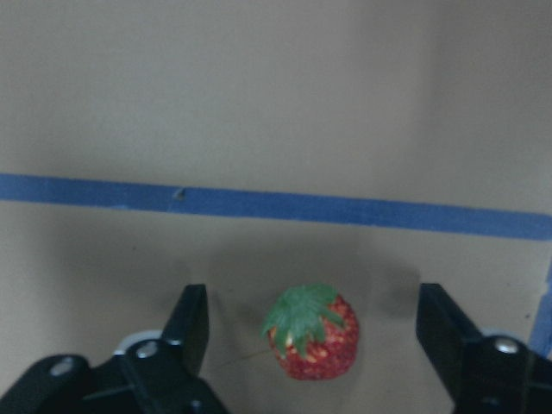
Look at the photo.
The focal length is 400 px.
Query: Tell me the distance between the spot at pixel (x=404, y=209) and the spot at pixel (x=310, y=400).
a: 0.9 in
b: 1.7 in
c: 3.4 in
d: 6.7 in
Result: c
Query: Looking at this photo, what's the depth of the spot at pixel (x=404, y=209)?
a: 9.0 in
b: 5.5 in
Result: b
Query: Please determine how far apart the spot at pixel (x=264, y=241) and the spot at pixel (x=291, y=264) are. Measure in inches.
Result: 0.5 in
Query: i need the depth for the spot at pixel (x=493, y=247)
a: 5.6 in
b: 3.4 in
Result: a
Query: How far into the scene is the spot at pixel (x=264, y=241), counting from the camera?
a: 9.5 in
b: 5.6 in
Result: b
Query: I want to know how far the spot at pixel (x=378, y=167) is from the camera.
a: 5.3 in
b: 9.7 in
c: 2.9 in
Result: a
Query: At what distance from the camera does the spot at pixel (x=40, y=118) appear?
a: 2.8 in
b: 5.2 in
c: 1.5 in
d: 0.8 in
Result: b
